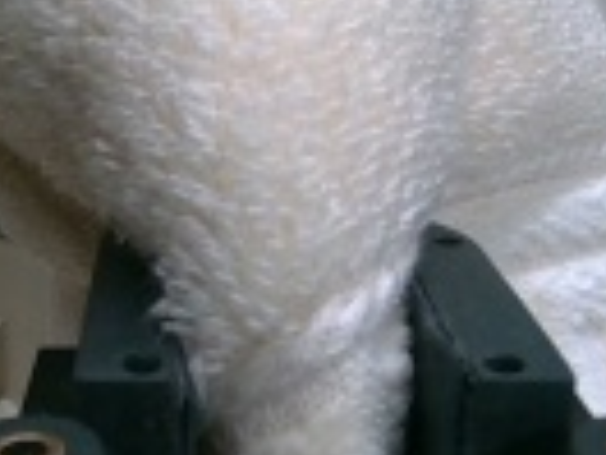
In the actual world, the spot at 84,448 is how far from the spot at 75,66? The straight-line distance between the spot at 84,448 and the spot at 75,66 is 3.2 centimetres.
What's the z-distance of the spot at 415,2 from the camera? The spot at 415,2 lies at roughly 9.5 centimetres from the camera.
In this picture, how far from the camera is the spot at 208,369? The distance from the camera to the spot at 208,369 comes out to 8.5 centimetres.
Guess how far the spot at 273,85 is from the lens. The distance from the camera to the spot at 273,85 is 8.5 centimetres.
